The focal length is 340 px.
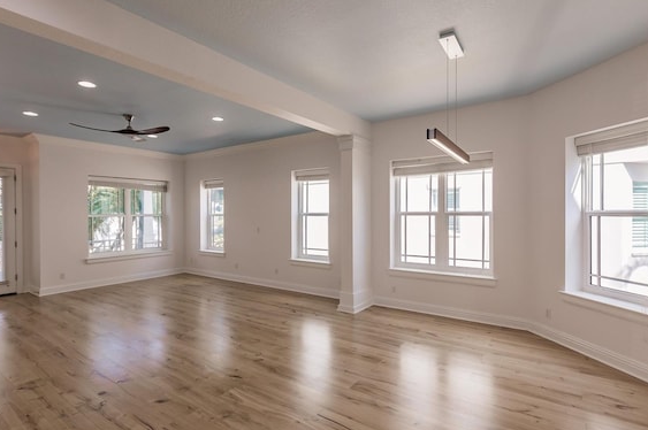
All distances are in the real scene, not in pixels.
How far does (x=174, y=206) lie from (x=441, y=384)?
6969mm

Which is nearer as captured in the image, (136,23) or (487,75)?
(136,23)

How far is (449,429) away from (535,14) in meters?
2.90

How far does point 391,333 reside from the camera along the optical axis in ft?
13.3

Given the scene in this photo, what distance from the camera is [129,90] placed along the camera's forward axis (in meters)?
3.75

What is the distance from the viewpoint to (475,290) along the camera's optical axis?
4523 mm

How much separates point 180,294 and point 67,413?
3.64 meters

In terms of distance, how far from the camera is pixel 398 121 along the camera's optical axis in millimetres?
5071

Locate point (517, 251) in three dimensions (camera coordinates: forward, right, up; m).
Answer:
(4.28, 2.37, -0.45)

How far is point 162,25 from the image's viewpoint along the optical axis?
8.32 ft

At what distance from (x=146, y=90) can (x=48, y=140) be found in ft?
11.6

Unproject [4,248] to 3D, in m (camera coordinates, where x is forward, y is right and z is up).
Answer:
(5.89, -5.63, -0.60)

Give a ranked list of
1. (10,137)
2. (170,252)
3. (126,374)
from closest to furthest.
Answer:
(126,374), (10,137), (170,252)

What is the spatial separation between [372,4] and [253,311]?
410 centimetres

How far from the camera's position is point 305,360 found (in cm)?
331

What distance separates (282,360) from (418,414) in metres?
1.38

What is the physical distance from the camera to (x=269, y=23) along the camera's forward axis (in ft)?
8.29

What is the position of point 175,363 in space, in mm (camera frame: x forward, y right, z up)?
(3220, -1414, -1417)

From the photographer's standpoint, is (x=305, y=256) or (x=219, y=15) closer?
(x=219, y=15)

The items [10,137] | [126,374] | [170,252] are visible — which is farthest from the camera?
[170,252]

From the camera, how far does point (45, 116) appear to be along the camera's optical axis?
4.72 metres

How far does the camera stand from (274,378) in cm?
294

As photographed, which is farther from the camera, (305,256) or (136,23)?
(305,256)
